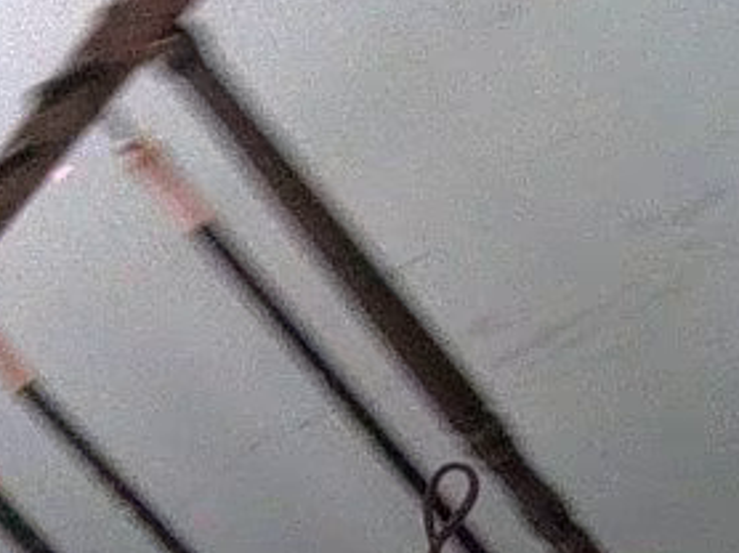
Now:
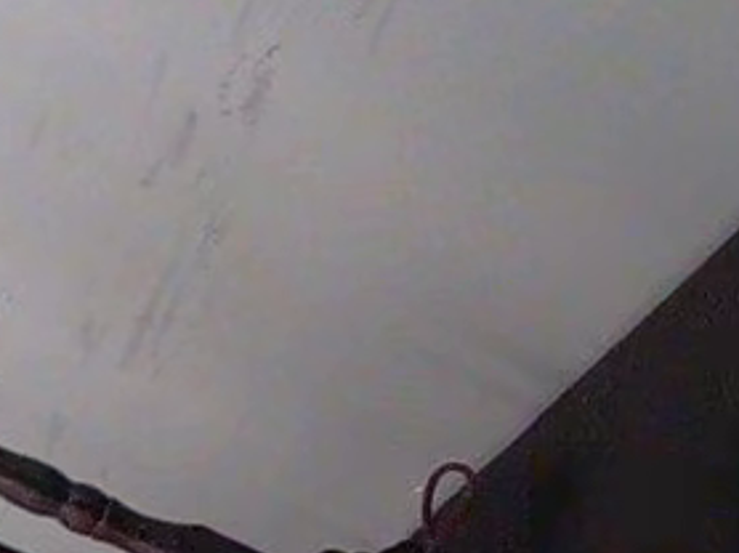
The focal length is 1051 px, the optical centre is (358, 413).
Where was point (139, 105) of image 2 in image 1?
[677, 162]
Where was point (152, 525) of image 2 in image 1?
out of view
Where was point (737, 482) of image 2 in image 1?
out of view
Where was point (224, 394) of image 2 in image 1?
[574, 427]
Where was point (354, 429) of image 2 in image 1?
[676, 508]
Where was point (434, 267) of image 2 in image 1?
out of view
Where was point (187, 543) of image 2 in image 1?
out of view
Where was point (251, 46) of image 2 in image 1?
out of view
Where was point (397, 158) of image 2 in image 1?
out of view
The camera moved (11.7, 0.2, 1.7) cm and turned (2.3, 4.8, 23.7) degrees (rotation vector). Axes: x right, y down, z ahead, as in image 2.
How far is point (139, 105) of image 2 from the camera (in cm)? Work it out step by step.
In image 1: (677, 162)
Lens distortion: small
With the camera's turn undone = (677, 162) rotated by (-2.3, -4.8, -23.7) degrees = (468, 123)
Parallax in x = 468 - 139 = 329 px
Pixels from centre = 468 - 358 = 110 px
Depth = (focal length * move right - pixels from centre * move ahead) / parallax = (1051 * 11.7 - 110 * 1.7) / 329 = (12296.7 - 187) / 329 = 12109.7 / 329 = 36.8 cm
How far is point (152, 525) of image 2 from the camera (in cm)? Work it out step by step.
In image 1: out of view, so can't triangulate
Estimated depth ≈ 27.1 cm
